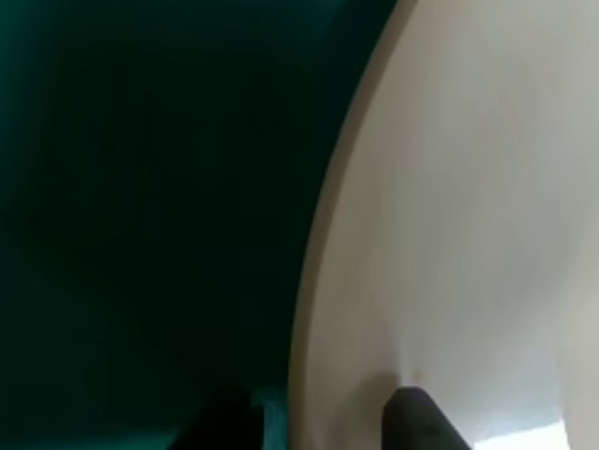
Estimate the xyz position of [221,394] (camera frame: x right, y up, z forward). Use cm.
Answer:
(-1.0, -2.1, 10.3)

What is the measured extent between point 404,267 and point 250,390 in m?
0.025

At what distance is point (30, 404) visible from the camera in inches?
4.05

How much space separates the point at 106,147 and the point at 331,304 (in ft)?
0.107

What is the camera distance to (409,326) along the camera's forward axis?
9.9 cm

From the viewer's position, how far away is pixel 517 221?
0.317 feet

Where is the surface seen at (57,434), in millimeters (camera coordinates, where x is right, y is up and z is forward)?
(-31, -26, 104)

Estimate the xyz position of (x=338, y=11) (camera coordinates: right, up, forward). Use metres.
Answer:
(0.005, 0.025, 0.090)

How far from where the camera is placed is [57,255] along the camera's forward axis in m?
0.097

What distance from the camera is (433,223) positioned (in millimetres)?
96

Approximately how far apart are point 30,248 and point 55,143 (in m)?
0.013

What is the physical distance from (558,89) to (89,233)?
5.9 cm

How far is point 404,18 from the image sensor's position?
89 millimetres

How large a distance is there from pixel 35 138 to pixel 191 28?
0.074ft

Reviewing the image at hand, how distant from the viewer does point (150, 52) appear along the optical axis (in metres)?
0.091

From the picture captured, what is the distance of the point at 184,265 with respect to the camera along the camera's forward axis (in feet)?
0.323

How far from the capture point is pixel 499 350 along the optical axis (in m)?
0.101

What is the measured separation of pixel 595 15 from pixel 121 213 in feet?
0.200
